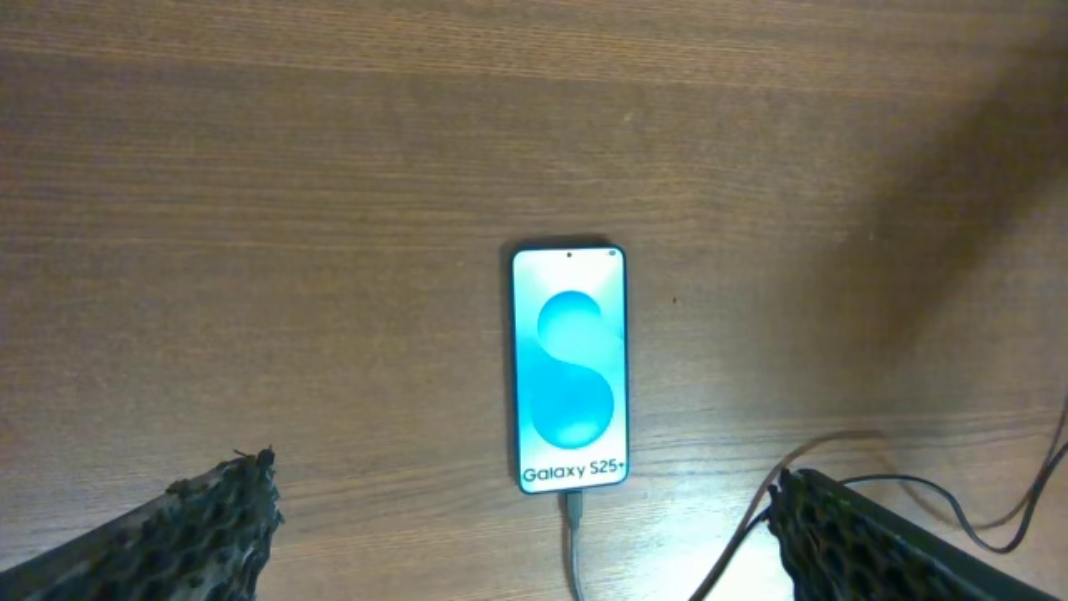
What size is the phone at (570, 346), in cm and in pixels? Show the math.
Physical size: about 15.5 cm
Endpoints: (568, 250), (573, 488)
Apparent size = sqrt((573 - 568)^2 + (488 - 250)^2) = 238 px
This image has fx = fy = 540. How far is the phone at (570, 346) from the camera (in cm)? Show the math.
Distance from the camera = focal length * physical size / apparent size = 540 * 15.5 / 238 = 35.2 cm
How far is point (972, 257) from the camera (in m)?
0.424
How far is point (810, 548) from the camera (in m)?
0.088
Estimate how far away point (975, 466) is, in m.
0.441
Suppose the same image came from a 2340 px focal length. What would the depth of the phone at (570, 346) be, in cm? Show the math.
Distance from the camera = focal length * physical size / apparent size = 2340 * 15.5 / 238 = 152.4 cm
